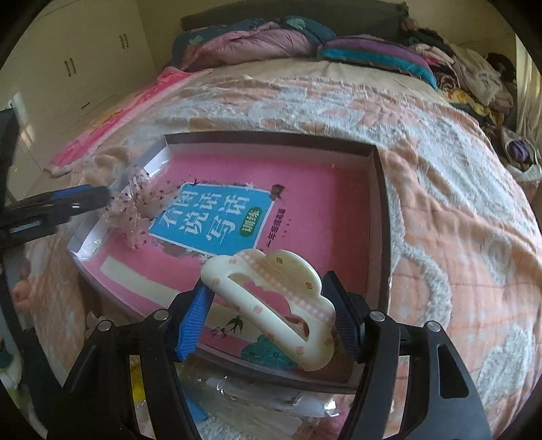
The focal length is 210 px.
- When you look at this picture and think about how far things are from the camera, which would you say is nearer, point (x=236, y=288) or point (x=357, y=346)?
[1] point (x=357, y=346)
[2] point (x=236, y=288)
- 1
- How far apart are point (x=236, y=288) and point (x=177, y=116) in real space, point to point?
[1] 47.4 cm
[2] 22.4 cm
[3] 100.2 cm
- 1
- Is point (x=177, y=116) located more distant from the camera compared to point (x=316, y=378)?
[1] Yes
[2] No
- 1
